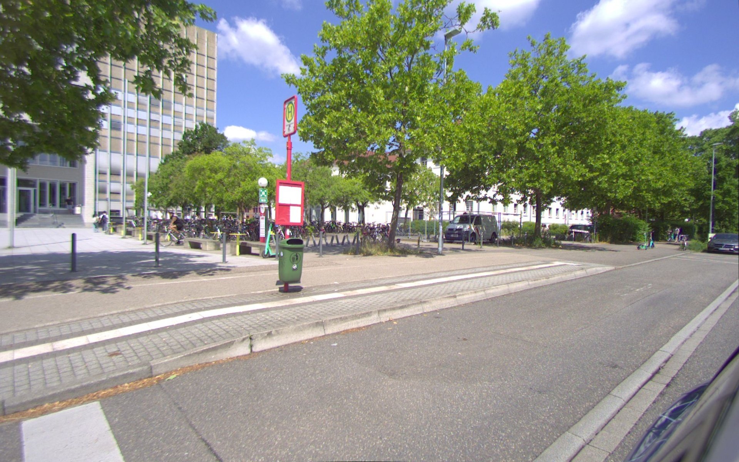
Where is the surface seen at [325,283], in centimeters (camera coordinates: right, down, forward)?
(-77, 108, 754)

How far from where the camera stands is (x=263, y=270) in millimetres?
8813

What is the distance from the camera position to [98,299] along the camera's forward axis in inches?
222

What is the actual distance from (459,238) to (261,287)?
19.4 m

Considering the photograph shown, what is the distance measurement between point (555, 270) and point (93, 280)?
11.1 meters

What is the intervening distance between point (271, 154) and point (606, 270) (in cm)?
2010

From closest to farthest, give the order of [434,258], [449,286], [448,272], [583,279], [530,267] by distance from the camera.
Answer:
[449,286], [448,272], [583,279], [530,267], [434,258]

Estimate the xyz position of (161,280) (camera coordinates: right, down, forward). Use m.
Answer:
(-3.88, 0.98, 7.29)

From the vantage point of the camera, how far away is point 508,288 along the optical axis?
322 inches

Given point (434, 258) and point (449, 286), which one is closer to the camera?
point (449, 286)

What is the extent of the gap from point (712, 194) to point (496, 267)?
37.5 m

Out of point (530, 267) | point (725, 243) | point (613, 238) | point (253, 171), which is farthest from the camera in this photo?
point (613, 238)

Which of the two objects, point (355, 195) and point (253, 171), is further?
point (355, 195)

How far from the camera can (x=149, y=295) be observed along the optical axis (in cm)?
594

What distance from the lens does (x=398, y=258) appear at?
12.3 metres

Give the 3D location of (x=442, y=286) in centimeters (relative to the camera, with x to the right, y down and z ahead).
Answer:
(155, 114, 758)

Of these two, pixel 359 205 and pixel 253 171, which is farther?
pixel 359 205

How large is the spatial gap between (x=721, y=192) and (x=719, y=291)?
30770 mm

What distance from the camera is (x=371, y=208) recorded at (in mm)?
46424

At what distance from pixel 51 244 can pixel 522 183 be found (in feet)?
80.3

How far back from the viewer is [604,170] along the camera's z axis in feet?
68.1

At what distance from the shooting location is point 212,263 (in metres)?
10.2

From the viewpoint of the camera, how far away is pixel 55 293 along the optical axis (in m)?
5.99
